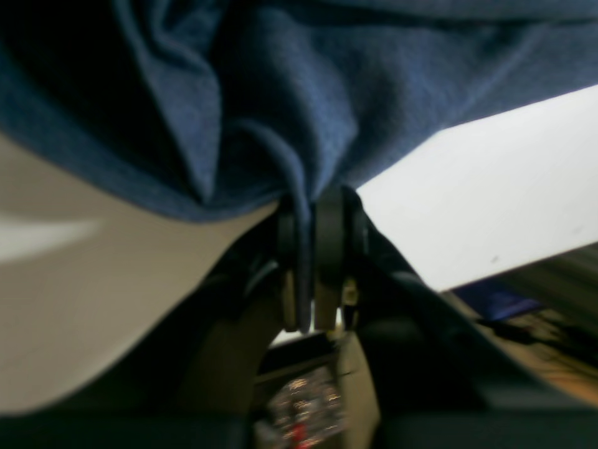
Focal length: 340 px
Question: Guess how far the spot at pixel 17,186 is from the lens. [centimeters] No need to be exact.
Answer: around 10cm

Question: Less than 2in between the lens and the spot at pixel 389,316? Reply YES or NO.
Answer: NO

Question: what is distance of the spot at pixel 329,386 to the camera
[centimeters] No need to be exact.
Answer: around 51cm

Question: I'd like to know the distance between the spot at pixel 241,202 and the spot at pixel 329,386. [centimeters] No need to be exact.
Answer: around 48cm

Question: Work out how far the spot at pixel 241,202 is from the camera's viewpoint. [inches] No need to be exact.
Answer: around 4in

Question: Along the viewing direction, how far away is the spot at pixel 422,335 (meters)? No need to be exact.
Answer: around 0.06m

